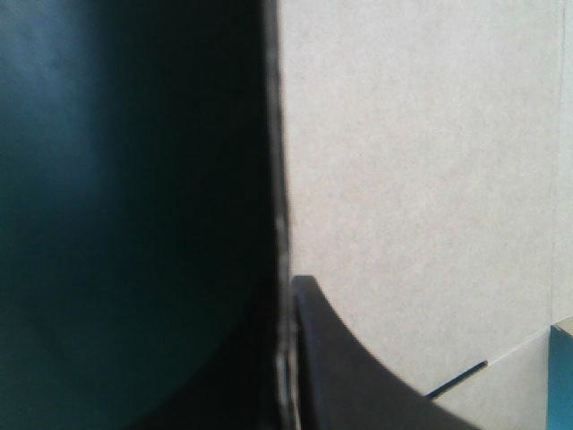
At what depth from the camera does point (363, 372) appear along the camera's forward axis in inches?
2.87

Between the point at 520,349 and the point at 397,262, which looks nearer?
the point at 397,262

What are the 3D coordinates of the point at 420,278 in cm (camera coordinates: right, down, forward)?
(6.8, 4.3, 22.2)

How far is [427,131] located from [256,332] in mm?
155

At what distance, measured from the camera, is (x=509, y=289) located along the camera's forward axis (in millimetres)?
256

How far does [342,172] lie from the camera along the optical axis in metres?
0.191

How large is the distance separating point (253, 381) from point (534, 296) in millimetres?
254

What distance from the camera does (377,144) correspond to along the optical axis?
7.79 inches

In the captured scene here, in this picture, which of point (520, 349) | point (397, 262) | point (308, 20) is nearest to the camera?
point (308, 20)

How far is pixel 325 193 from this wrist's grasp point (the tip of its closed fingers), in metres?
0.077

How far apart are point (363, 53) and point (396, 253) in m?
0.094

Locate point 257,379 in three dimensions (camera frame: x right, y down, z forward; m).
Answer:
(-0.004, 0.030, 0.071)

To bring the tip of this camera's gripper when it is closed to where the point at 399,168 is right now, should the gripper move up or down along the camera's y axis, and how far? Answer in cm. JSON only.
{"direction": "up", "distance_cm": 4.3}

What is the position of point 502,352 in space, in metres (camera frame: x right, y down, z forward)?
(0.128, 0.093, 0.261)

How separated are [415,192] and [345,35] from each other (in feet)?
0.265

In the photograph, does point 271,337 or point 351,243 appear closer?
point 271,337

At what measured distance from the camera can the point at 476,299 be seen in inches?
9.60

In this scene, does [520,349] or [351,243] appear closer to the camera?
[351,243]

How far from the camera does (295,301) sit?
100 millimetres

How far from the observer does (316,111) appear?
0.591ft

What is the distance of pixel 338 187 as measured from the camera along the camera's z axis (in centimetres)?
19.1

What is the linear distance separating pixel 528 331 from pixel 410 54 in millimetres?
186

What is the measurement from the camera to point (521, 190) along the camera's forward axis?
0.819 ft

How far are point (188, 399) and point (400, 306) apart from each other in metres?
0.170

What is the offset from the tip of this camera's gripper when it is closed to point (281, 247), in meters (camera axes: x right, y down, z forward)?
(-0.002, -0.009, 0.059)

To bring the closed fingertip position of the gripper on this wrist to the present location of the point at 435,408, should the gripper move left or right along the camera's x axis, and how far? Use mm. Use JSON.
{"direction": "right", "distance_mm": 20}

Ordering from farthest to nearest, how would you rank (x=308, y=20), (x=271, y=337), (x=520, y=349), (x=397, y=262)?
(x=520, y=349)
(x=397, y=262)
(x=308, y=20)
(x=271, y=337)
